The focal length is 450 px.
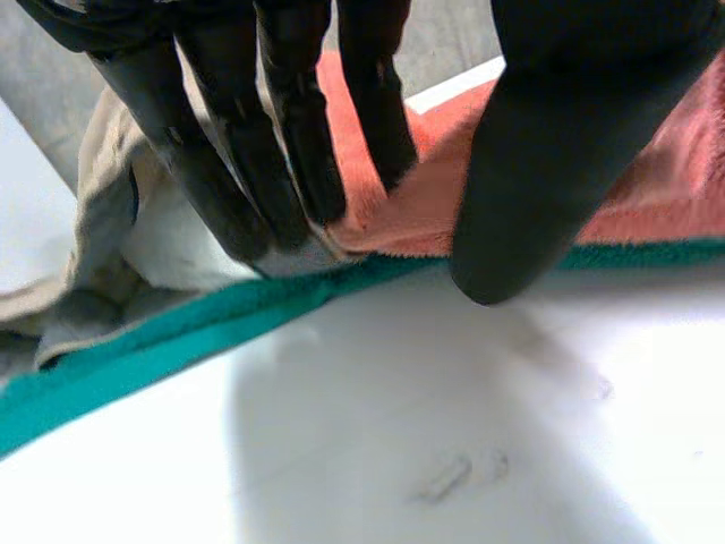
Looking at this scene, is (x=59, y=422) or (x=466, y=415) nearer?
(x=466, y=415)

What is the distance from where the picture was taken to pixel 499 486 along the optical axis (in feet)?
0.342

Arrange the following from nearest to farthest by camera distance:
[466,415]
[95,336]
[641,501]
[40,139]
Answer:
[641,501] < [466,415] < [95,336] < [40,139]

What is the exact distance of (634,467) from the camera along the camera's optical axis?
97 millimetres

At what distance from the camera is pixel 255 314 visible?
0.699 feet

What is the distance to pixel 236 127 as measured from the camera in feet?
0.370

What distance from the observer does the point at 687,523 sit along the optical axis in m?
0.085

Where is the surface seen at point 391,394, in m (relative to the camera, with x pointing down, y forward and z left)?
(0.038, 0.143, -0.009)

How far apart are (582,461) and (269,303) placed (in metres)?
0.151

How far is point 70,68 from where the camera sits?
1.735 ft

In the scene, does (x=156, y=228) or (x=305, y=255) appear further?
(x=156, y=228)

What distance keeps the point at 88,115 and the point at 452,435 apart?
0.620 meters

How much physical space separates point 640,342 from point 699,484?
42 millimetres

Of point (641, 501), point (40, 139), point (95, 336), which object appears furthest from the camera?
point (40, 139)

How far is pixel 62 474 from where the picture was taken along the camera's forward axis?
0.546 ft

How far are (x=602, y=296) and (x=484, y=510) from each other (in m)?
0.081

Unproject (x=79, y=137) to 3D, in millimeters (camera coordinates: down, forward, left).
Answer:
(-177, 563, 363)

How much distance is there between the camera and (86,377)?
0.209 meters

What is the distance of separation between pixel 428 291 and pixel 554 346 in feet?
0.198

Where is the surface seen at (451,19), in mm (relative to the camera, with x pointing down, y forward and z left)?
(-353, 609, -121)

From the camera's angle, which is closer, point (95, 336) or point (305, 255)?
point (305, 255)

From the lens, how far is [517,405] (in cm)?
12.2

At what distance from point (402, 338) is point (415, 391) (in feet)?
0.093
